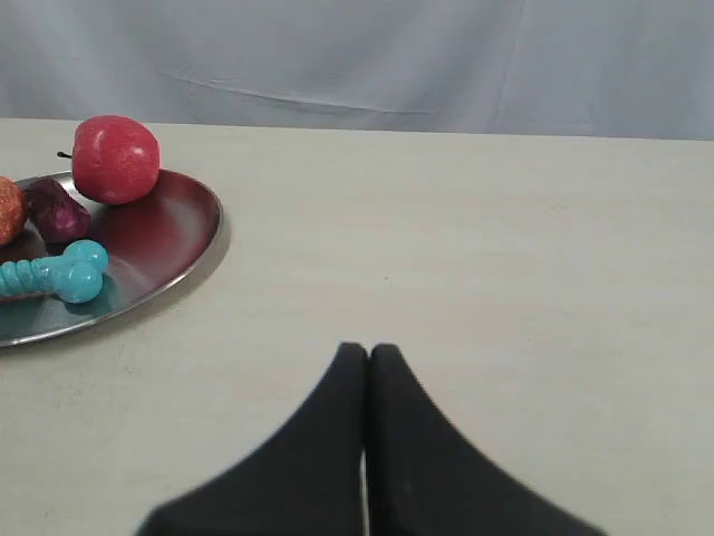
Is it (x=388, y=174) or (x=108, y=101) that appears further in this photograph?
(x=108, y=101)

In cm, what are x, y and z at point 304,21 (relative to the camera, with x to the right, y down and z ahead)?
(-9.5, -41.2, 101.8)

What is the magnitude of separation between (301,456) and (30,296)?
1.368 ft

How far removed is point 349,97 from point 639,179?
0.651m

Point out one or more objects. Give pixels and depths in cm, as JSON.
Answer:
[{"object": "plate", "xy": [183, 229], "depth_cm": 49.0}, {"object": "bone", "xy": [69, 273], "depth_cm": 40.5}]

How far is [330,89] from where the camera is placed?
1089mm

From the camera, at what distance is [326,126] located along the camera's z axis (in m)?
1.131

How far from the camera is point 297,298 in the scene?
16.52 inches

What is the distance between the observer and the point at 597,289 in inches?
16.58

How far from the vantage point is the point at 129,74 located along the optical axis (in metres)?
1.065

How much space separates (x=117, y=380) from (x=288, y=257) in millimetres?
164

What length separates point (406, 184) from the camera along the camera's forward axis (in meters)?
0.570

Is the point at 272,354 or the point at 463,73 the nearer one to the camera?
the point at 272,354

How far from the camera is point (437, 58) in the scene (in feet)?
3.422

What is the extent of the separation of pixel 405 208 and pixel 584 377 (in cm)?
23.6

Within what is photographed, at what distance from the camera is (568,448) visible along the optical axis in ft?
1.008

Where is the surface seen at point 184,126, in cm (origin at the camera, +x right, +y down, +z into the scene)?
(-22.1, -15.4, 71.3)
